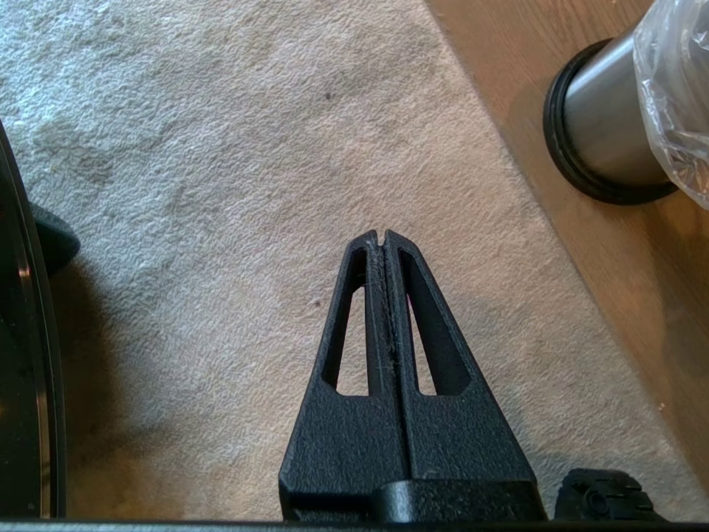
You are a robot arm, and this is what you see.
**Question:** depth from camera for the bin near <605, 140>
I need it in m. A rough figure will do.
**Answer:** 0.61 metres.

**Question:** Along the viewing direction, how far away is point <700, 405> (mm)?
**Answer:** 676 millimetres.

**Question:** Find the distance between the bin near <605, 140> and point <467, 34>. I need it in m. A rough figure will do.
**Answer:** 0.25 metres.

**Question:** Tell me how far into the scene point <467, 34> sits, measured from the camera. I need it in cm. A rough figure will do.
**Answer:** 69 centimetres.

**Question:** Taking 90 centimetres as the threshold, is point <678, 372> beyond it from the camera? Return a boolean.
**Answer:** False

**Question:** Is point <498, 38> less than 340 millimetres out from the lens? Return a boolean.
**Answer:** False

